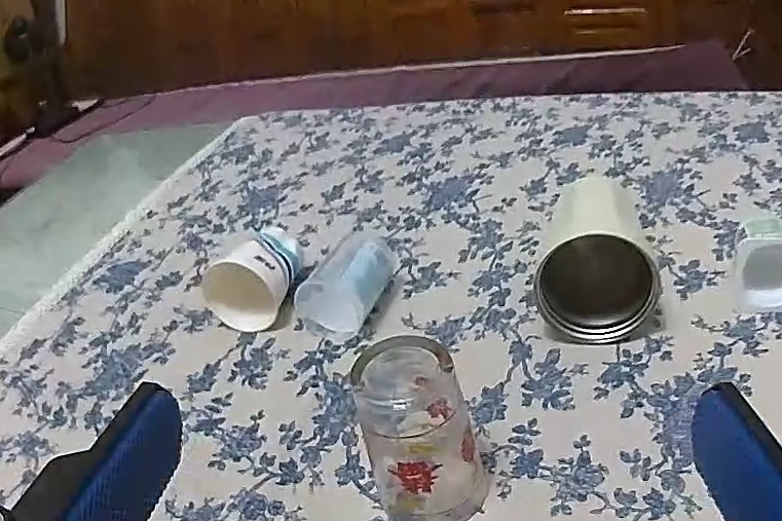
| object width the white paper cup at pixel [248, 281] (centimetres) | 6.7 |
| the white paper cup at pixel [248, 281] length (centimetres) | 9.9 |
